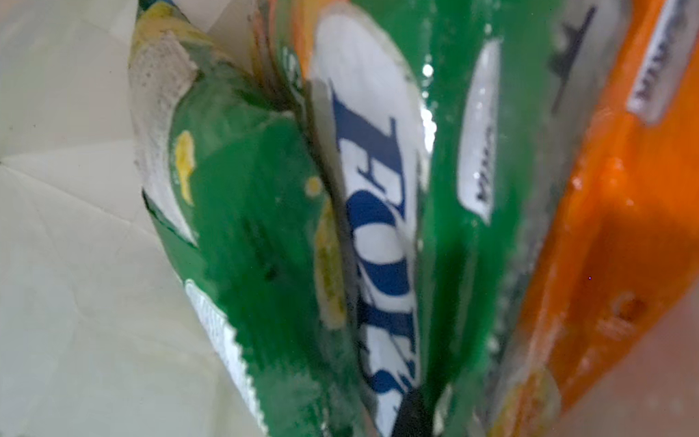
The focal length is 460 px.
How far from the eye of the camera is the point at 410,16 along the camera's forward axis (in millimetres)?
67

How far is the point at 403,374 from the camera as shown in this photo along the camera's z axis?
97 millimetres

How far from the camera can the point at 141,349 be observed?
19.8cm

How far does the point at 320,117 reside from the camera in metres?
0.094

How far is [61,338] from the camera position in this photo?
0.185m

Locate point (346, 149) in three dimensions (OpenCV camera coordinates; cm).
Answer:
(0.0, -1.3, 9.0)

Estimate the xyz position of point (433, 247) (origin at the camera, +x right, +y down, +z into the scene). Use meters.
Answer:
(0.015, 0.005, 0.080)

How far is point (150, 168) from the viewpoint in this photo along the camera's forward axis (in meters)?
0.114

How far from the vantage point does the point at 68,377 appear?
0.596 ft

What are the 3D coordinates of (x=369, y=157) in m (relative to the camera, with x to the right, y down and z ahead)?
(0.004, -0.011, 0.086)

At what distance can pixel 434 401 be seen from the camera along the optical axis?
86 millimetres

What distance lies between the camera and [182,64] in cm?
11.5

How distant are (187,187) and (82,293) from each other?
0.403ft

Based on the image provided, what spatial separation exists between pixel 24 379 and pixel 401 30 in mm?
167
